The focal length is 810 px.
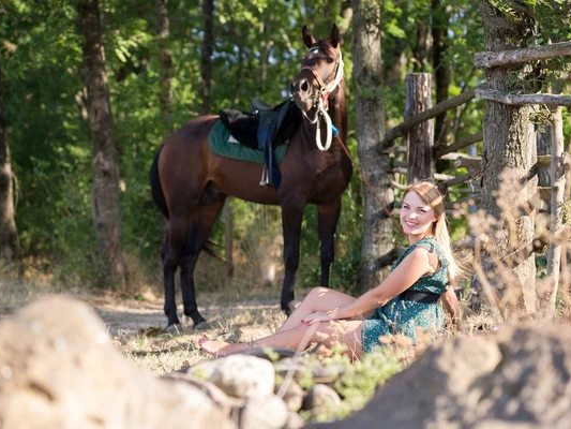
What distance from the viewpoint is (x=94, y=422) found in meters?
2.26

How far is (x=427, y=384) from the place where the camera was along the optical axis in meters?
2.48

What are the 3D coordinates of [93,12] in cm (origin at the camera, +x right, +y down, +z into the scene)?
(-252, -266, 1061)

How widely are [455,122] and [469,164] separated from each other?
698 cm

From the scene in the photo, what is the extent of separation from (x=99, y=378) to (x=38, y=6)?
34.4 feet

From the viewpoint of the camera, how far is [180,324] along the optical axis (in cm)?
794

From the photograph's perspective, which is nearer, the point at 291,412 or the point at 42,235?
the point at 291,412

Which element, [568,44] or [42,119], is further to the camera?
[42,119]

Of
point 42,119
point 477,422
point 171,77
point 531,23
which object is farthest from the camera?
point 42,119

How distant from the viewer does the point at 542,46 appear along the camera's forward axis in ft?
15.8

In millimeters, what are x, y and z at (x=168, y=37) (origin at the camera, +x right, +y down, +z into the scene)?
(-1748, -2655, 12076)

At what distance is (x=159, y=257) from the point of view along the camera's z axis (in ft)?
42.1

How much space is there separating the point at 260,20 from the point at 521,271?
34.5ft

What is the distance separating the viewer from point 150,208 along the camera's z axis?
44.1 ft

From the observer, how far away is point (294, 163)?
24.6 feet

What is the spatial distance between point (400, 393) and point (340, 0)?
11555 millimetres

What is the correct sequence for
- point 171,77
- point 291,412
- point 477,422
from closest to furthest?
point 477,422, point 291,412, point 171,77

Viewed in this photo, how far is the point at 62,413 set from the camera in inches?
86.1

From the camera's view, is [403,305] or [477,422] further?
[403,305]

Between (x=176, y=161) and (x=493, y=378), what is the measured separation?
622 cm

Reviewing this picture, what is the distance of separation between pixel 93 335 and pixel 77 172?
37.5 feet

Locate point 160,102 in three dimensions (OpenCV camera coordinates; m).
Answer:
(-2.07, -1.85, 13.31)

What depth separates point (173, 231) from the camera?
8355 mm
